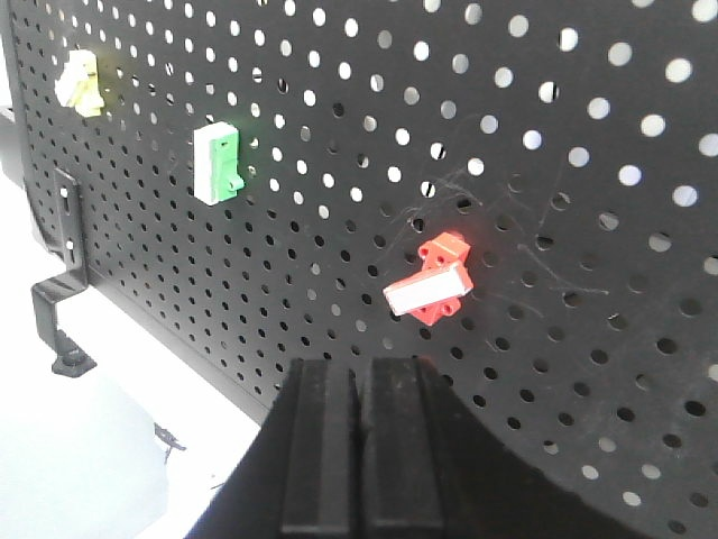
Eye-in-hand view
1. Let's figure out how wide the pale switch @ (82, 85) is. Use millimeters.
About 26 millimeters.
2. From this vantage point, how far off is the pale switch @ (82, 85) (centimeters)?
About 32.7 centimeters.
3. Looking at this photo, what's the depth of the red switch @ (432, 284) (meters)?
About 0.215 meters.
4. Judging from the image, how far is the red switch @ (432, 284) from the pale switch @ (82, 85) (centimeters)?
About 24.6 centimeters.
